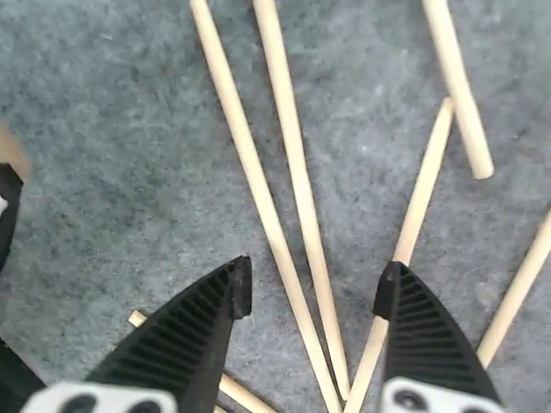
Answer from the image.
how far away is point (x=67, y=139) from the camera in this shot
Roughly is fine. Spell it out.
Answer:
five inches
between point (x=223, y=178) and point (x=187, y=369) which is further from camera
Answer:
point (x=223, y=178)
For this image, determine the depth of point (x=403, y=394). Roughly is fine. Spell it out.
Answer:
three inches
Estimate the real-world distance between point (x=502, y=323) and point (x=67, y=139). Roughly is fine. Spell it out.
Answer:
six inches
How far is point (x=403, y=394) away from point (x=311, y=322)? Roughly is fine. Spell it out.
Answer:
three inches
